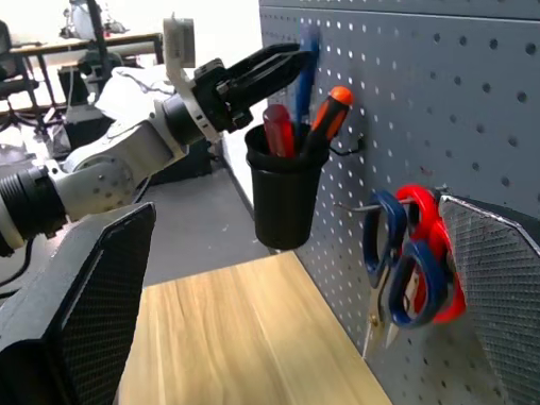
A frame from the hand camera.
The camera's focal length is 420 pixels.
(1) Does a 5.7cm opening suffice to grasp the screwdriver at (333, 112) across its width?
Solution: yes
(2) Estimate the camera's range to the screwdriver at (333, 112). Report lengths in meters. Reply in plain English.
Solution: Along the camera's viewing axis, the screwdriver at (333, 112) is 0.370m out.
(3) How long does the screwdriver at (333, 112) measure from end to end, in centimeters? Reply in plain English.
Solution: Measured along its longest side, the screwdriver at (333, 112) is about 6.4cm.
